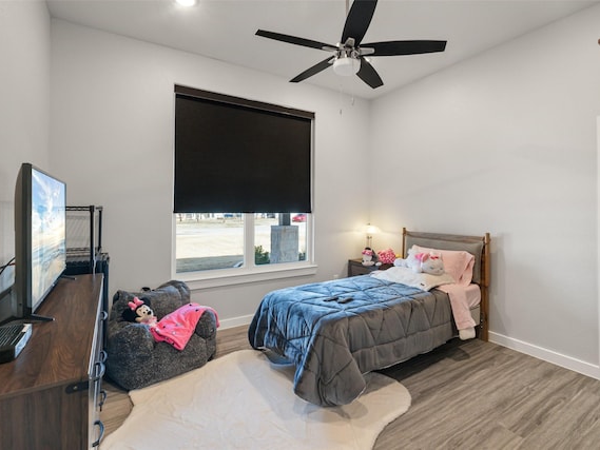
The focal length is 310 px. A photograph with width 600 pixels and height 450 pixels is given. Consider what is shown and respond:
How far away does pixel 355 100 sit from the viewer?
4593 millimetres

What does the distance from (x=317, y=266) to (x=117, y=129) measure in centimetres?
277

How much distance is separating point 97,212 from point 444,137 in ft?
12.5

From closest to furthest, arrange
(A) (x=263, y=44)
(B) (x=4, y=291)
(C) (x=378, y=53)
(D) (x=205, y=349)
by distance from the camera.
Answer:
1. (B) (x=4, y=291)
2. (C) (x=378, y=53)
3. (D) (x=205, y=349)
4. (A) (x=263, y=44)

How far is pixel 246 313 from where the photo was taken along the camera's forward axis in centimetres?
377

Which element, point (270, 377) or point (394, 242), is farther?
point (394, 242)

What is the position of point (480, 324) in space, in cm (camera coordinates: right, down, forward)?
(191, 105, 322)

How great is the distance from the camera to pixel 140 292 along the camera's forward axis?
3.10m

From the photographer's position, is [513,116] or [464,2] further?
[513,116]

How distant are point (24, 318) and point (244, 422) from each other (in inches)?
54.0

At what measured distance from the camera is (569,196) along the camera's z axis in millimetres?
2638

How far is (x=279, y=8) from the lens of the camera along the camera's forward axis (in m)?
2.64

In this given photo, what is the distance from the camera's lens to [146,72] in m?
3.20

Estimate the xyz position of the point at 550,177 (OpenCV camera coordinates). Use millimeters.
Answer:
(2297, -433, 2763)

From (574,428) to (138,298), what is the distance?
132 inches

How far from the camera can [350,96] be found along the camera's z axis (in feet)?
14.7

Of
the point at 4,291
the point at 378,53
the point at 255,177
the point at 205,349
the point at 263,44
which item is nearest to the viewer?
the point at 4,291

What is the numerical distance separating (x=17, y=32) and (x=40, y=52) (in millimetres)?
703

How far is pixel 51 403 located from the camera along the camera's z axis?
2.72ft

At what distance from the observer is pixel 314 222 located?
4.24m

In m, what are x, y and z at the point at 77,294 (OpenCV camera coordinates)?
(-1.20, 0.38, 1.74)

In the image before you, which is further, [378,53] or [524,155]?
[524,155]

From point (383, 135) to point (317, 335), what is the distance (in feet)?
11.0
